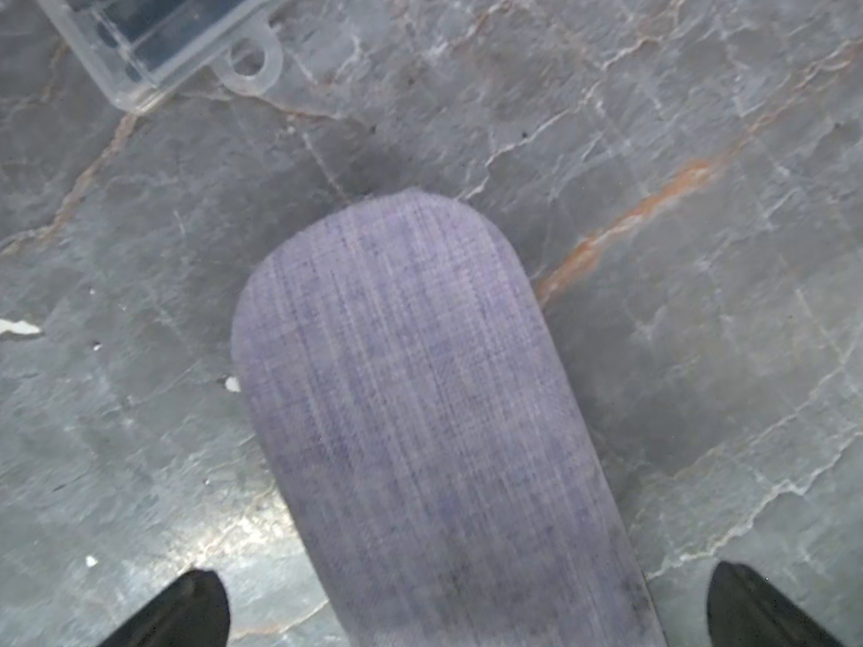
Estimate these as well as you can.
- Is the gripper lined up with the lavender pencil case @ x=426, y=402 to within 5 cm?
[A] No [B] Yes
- B
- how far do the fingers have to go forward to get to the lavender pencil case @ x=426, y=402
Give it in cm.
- 1.2 cm.
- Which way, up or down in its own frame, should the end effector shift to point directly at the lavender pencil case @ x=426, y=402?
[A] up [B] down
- A
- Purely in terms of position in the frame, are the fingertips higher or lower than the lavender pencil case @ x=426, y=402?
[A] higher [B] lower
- B
